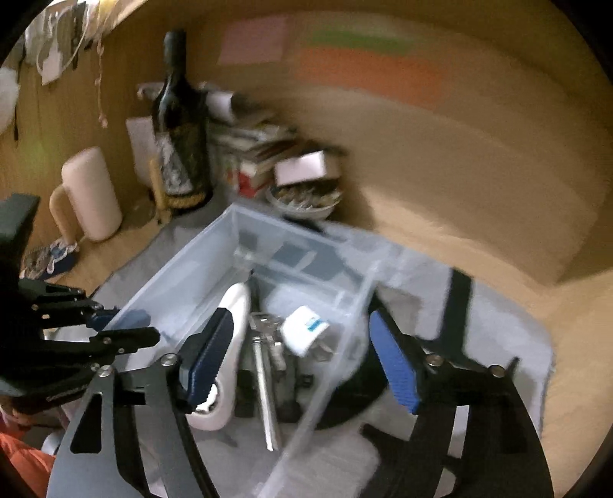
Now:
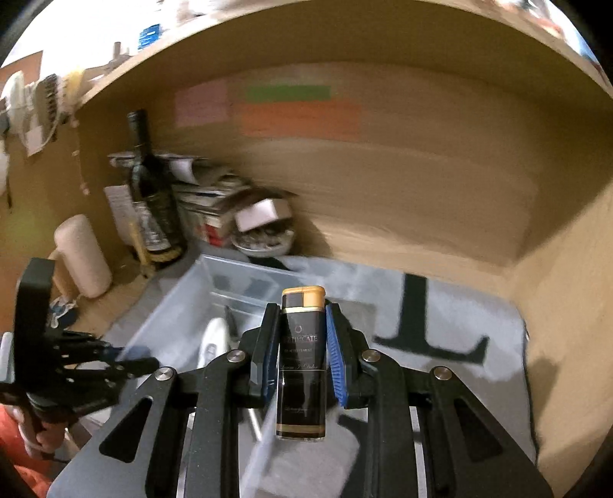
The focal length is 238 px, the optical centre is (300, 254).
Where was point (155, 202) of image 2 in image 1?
[182, 137]
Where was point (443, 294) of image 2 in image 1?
[487, 301]
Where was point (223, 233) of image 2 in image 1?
[258, 183]
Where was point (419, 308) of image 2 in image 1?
[462, 312]
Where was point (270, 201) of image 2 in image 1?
[320, 154]
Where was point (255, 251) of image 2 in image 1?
[292, 210]
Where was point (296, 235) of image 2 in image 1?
[342, 200]
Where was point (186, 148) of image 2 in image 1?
[228, 85]
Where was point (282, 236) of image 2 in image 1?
[326, 197]
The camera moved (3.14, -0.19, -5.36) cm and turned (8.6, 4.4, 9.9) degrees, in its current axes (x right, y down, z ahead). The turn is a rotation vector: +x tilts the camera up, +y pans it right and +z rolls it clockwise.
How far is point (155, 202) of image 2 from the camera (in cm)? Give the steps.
In image 1: (182, 137)
Lens distortion: too large to triangulate
Depth: about 29.3 cm
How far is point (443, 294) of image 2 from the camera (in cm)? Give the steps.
In image 1: (487, 301)
Lens distortion: too large to triangulate
Depth: about 31.5 cm
